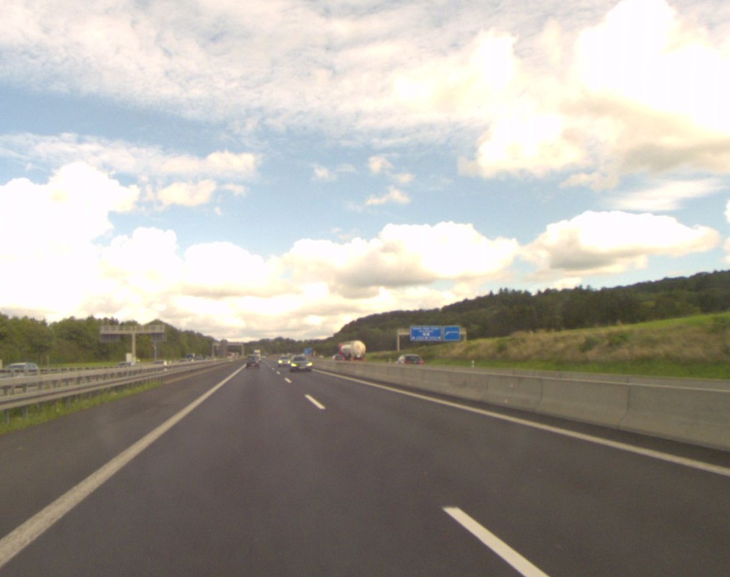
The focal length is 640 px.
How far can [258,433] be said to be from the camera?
42.6ft

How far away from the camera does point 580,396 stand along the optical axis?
13791 mm

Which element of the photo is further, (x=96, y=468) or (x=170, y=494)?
(x=96, y=468)

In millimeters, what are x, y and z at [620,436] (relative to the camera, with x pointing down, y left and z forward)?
(2647, -4293, 11810)

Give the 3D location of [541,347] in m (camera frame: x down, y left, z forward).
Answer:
(5.88, -15.91, 64.08)

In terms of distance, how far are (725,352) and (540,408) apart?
28.9m

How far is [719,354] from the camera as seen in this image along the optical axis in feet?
131

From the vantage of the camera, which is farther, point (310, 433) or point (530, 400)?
point (530, 400)

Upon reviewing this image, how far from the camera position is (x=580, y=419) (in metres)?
13.4

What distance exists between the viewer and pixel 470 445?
11056 mm

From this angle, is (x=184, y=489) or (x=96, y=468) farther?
(x=96, y=468)

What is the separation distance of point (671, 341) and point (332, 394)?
30.3 m

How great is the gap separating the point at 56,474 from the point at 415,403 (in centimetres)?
1274

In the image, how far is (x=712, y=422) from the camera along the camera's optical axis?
1003cm

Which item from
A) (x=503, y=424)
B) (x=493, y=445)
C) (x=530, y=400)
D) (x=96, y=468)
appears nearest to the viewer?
(x=96, y=468)

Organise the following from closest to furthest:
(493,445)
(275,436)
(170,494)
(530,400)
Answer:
(170,494)
(493,445)
(275,436)
(530,400)

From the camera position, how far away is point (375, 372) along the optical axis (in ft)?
119

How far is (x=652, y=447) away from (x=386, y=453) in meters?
4.09

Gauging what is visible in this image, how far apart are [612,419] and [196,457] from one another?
763 centimetres

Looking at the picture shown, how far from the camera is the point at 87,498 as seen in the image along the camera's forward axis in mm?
6990

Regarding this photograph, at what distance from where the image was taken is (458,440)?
38.1ft

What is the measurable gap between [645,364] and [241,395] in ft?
102

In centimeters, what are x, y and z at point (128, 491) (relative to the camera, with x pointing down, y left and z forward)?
(254, 302, 740)
